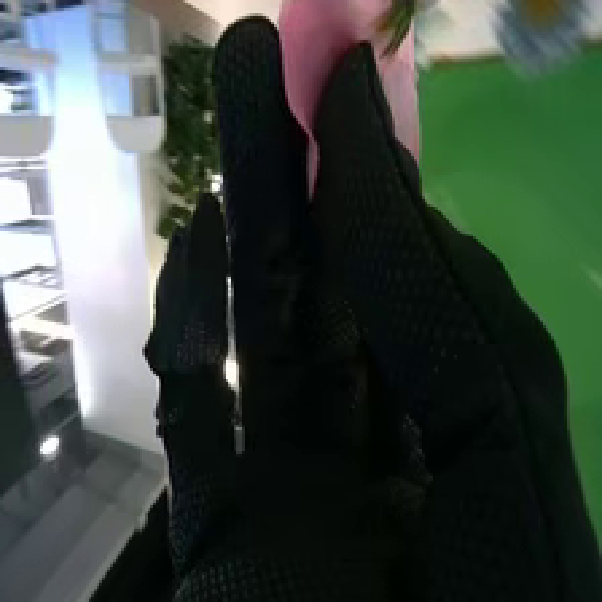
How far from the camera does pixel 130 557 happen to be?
2656 millimetres

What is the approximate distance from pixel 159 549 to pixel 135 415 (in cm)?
78.2

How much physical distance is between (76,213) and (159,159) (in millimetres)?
807

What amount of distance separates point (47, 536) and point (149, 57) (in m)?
2.511

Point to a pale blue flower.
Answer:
[544,20]

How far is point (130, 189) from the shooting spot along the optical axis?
264.5 centimetres

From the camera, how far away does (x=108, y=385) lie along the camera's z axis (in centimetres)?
304.1

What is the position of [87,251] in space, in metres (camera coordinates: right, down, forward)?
(-2.034, -0.252, 2.826)

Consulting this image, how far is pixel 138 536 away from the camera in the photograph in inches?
107.93

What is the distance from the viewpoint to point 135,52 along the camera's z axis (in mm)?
2454

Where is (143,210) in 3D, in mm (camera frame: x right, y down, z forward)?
(-1418, -439, 2675)

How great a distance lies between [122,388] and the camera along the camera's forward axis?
3.003 metres

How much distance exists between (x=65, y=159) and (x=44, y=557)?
76.51 inches

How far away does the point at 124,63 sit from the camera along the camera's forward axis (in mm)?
2432

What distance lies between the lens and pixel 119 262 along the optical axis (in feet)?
9.100
